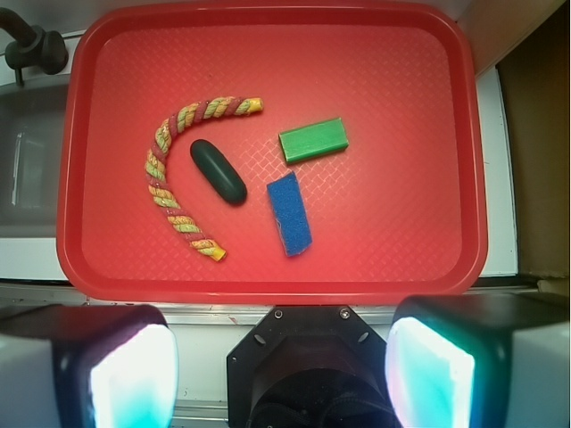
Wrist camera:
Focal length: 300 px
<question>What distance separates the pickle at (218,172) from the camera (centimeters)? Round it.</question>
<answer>About 27 cm.</answer>
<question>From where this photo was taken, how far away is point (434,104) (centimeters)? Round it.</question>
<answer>About 29 cm.</answer>
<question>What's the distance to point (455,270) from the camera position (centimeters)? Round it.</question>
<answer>About 27 cm.</answer>
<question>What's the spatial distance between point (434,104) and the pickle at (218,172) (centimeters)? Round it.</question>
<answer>About 23 cm.</answer>
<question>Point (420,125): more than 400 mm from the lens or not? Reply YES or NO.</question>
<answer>NO.</answer>
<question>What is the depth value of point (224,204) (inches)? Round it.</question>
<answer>About 11 in.</answer>
